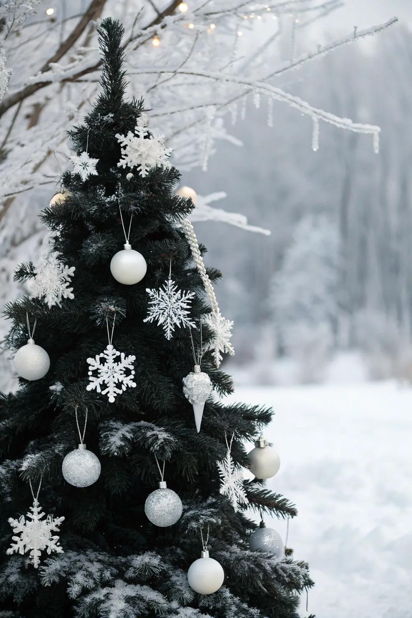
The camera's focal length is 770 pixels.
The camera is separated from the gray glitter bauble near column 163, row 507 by 127 centimeters.
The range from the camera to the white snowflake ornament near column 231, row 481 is 136 centimeters.
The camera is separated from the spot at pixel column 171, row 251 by 136 centimeters.
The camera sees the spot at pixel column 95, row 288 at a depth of 138 centimeters.
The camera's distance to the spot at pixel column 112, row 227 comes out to 140 centimeters.
